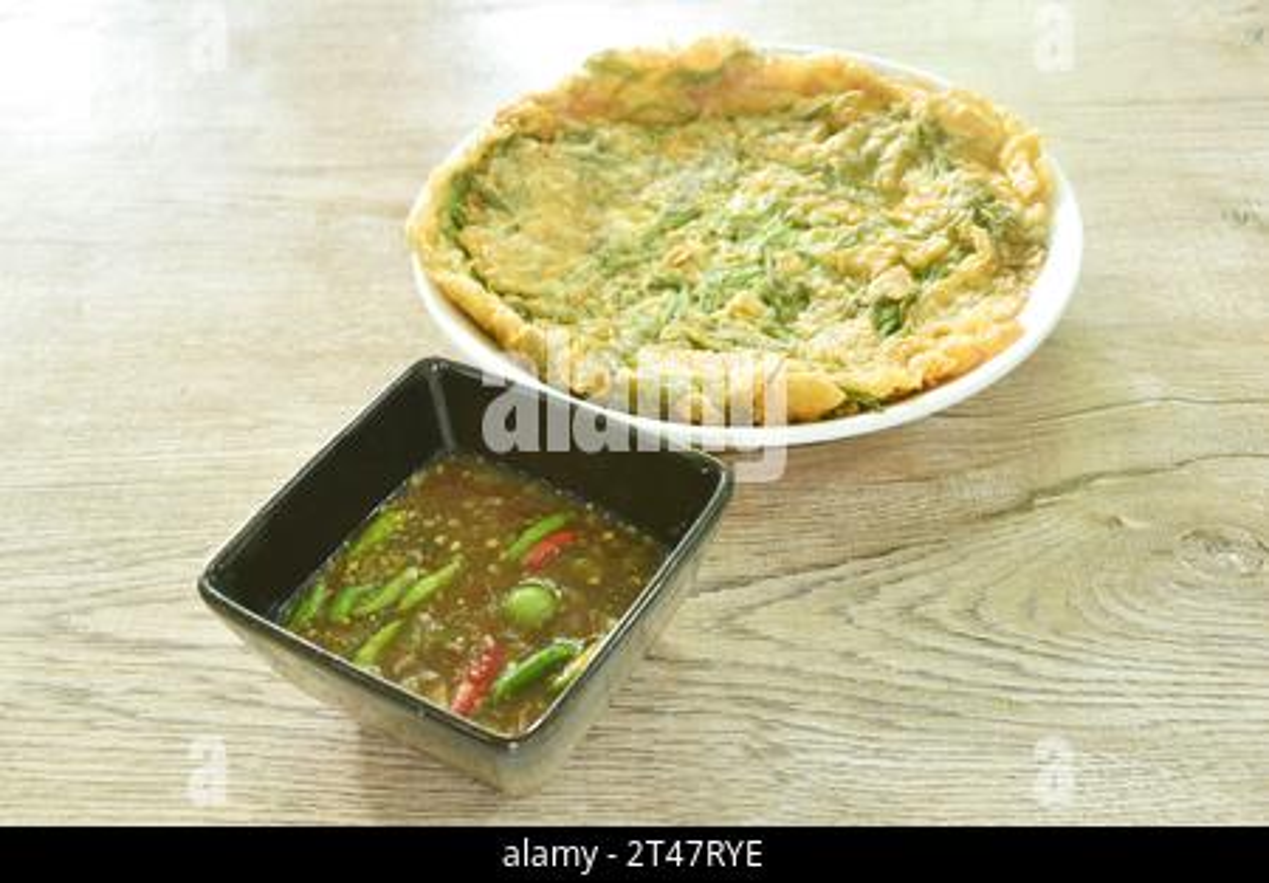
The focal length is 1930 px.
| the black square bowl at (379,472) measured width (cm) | 12.3 |
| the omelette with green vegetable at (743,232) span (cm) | 22.2 |
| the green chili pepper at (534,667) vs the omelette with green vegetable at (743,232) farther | omelette with green vegetable |
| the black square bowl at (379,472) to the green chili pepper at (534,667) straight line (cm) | 8.5 |
